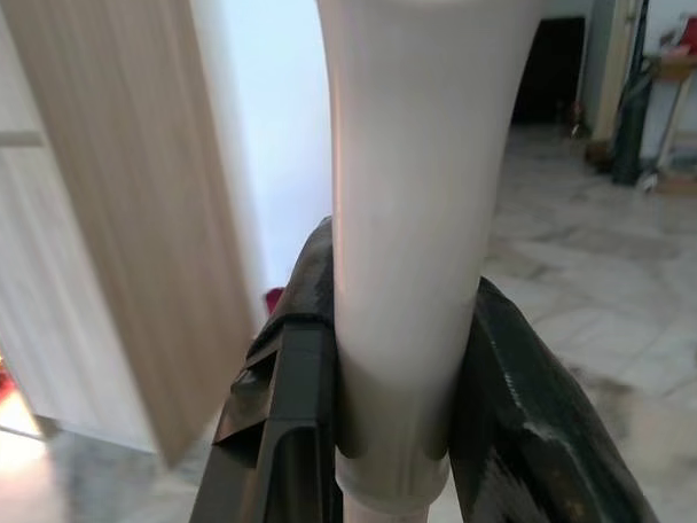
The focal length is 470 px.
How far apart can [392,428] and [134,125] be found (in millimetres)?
985

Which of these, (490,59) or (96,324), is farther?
(96,324)

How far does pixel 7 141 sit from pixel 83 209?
0.505 feet

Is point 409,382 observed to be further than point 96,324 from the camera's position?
No

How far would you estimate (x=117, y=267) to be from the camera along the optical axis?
905 mm

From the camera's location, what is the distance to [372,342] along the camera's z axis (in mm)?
65

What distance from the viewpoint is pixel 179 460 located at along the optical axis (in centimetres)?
112.1

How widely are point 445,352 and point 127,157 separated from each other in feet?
3.180

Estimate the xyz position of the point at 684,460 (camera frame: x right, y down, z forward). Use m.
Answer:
(0.740, 0.438, 1.024)

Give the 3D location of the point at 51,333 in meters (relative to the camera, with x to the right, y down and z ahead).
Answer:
(-0.620, 0.149, 0.982)

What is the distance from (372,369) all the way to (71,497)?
1.275 m

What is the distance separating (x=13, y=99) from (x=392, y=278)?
0.896m

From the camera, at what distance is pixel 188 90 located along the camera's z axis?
104.4cm

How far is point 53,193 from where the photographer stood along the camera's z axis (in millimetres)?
799

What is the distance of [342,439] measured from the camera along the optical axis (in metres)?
0.080

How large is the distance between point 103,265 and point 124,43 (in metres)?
0.418

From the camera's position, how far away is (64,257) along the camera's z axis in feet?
2.816

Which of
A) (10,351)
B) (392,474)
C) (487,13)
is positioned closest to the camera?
(487,13)

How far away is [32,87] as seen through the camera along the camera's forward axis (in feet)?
2.409

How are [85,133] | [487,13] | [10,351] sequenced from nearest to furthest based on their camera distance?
1. [487,13]
2. [85,133]
3. [10,351]

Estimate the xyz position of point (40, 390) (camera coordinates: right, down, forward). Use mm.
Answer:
(-726, 304, 1113)

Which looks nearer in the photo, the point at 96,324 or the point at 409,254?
the point at 409,254

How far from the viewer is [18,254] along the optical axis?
0.899 m
